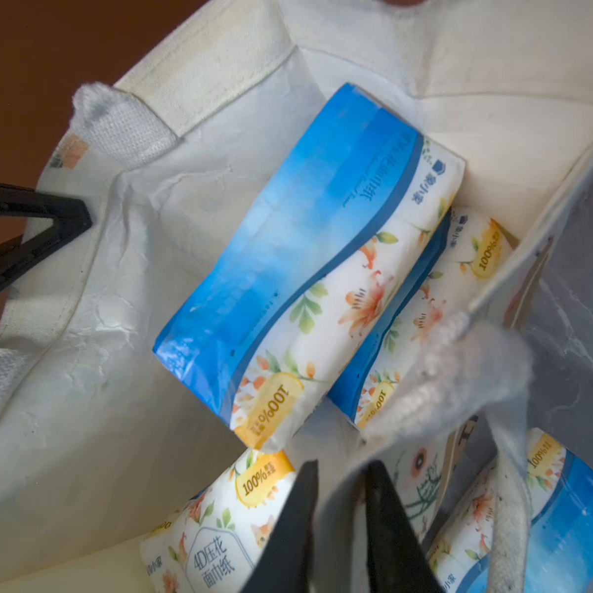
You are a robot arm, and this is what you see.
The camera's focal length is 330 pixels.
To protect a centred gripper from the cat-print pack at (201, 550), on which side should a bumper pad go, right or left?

Left.

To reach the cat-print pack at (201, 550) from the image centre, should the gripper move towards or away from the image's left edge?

Towards.

